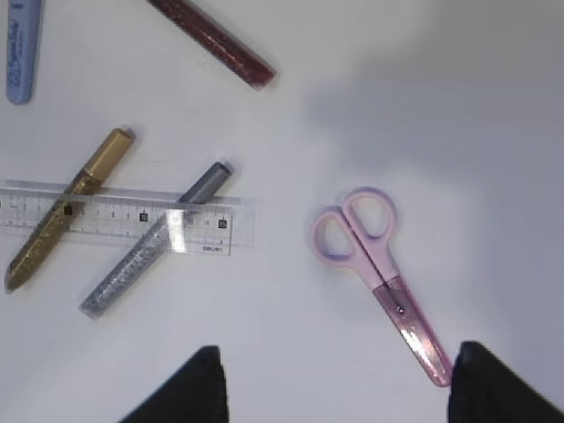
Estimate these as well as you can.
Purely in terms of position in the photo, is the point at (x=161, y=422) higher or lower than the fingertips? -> Lower.
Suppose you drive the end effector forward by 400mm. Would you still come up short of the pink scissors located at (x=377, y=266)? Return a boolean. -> False
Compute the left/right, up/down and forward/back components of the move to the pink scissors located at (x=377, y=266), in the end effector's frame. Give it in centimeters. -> Right: 2.8cm, down: 6.8cm, forward: 18.1cm.
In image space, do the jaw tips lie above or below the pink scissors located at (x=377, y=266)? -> Below.
